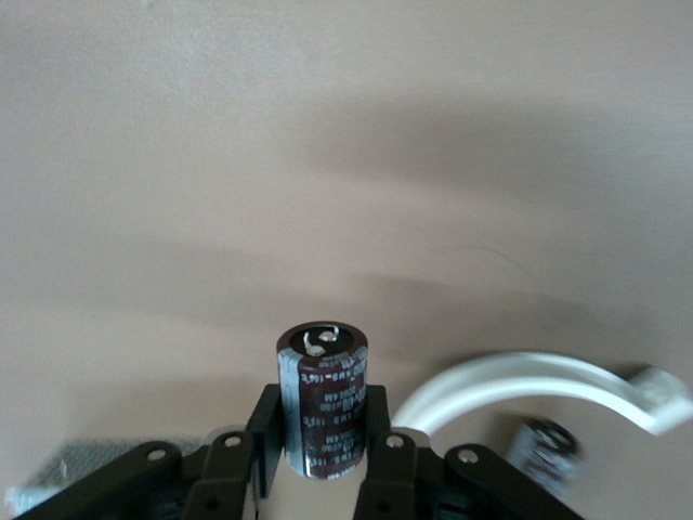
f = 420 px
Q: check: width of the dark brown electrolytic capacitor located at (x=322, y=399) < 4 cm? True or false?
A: True.
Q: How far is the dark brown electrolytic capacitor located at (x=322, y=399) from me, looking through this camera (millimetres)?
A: 130 mm.
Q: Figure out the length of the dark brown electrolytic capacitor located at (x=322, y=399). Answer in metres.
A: 0.052 m.
